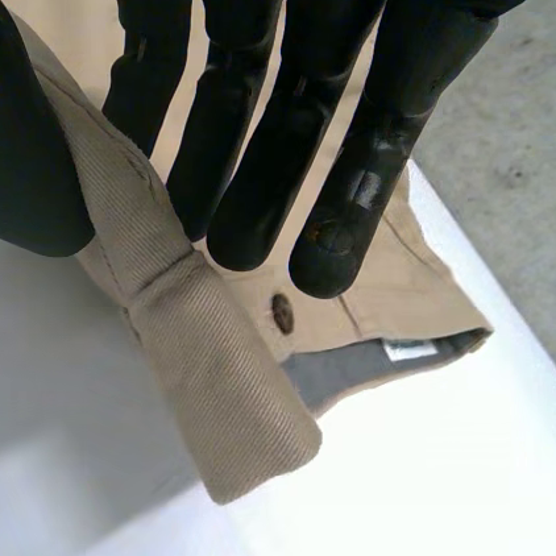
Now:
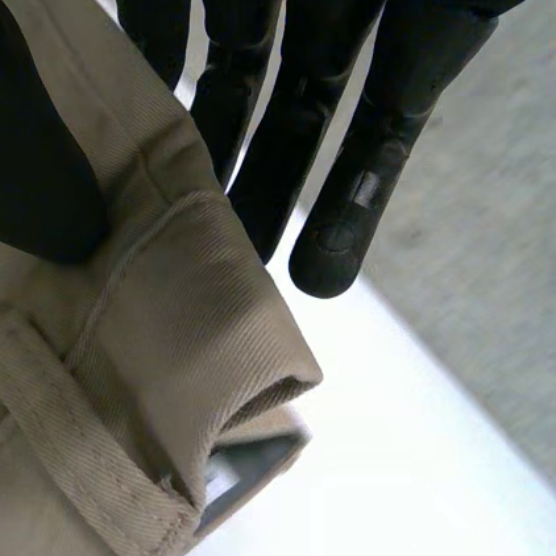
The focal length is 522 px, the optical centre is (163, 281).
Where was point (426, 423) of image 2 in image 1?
[496, 360]
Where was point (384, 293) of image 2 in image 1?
[471, 233]
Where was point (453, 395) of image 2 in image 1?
[527, 340]
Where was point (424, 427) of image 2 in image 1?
[494, 363]
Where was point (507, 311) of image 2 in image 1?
out of view
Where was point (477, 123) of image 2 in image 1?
out of view
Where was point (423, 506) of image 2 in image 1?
[484, 431]
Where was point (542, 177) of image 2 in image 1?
out of view
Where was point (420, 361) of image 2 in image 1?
[499, 303]
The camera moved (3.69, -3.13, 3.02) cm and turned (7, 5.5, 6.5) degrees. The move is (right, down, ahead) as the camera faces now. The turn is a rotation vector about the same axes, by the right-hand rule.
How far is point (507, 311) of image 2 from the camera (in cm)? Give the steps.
Match in image 1: out of view, so can't triangulate
Depth ≈ 54.4 cm
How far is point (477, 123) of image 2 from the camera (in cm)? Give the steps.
Match in image 1: out of view, so can't triangulate
Depth ≈ 52.7 cm
